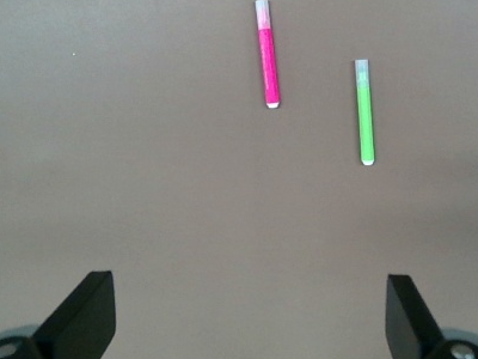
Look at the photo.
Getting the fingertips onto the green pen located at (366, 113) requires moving 0.114 m right, 0.018 m up and 0.417 m forward.
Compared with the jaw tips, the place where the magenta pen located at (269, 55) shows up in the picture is higher.
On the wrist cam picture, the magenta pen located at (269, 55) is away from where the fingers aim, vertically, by 0.089 m up.
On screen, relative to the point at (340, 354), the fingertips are higher.
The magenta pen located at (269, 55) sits 0.575 m from the camera.
